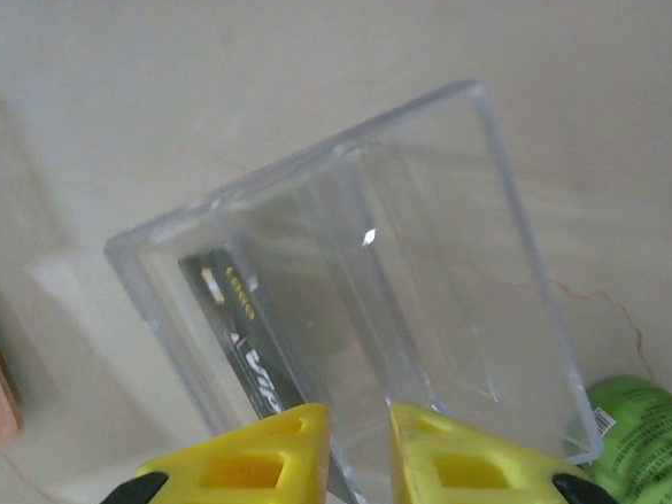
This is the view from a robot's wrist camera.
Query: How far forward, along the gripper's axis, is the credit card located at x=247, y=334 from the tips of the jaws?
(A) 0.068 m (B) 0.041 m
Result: A
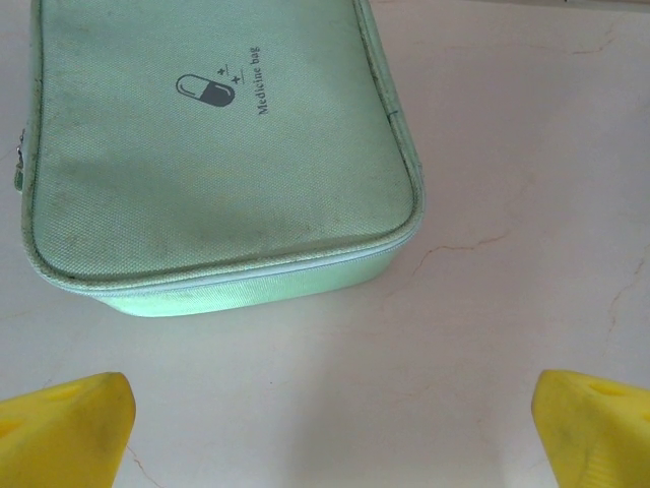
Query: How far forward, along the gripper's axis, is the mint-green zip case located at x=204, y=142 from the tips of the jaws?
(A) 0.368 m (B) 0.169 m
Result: B
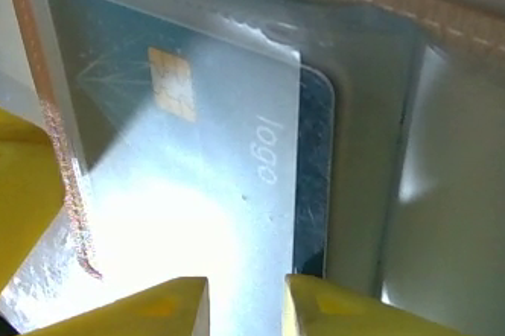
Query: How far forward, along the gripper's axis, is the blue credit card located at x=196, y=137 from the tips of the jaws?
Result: 0.014 m
